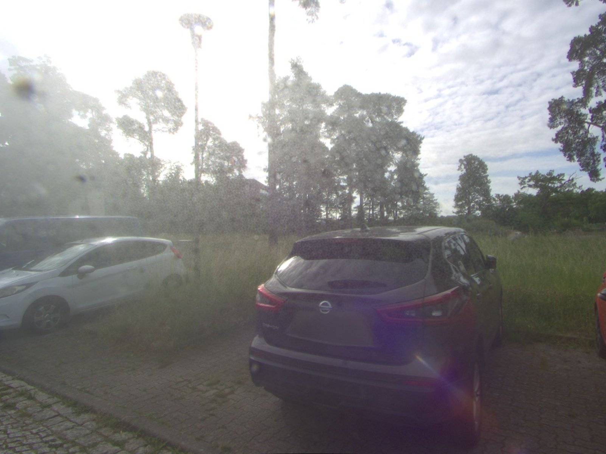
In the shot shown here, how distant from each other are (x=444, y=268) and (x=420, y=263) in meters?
0.22

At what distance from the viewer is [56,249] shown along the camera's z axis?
24.2 feet

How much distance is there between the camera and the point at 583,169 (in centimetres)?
3757

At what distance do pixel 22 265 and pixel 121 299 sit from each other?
1919 mm

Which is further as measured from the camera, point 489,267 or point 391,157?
point 391,157

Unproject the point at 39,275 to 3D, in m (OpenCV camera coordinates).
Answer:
(-4.28, 0.77, 6.12)

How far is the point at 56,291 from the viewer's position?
20.3ft

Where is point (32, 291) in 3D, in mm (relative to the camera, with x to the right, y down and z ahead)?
(-4264, 985, 5930)

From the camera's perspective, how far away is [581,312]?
17.9ft

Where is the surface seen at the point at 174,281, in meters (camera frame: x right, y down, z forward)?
(-2.19, 0.90, 6.39)

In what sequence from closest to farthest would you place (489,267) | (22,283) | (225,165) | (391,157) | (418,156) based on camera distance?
(489,267), (22,283), (418,156), (391,157), (225,165)

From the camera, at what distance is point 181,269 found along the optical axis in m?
6.87

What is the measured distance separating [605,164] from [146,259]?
4487 centimetres

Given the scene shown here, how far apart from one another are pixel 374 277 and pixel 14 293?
5.53m

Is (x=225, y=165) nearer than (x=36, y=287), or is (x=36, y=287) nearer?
(x=36, y=287)

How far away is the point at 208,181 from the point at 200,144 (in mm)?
65727

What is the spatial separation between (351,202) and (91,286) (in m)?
44.7

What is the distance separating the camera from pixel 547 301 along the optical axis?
237 inches

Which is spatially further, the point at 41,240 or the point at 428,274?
the point at 41,240

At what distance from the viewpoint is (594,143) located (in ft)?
120

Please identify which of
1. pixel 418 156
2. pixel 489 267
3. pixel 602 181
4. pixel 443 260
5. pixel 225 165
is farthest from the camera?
pixel 225 165

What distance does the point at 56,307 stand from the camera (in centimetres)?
618

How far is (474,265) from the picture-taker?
11.5 feet
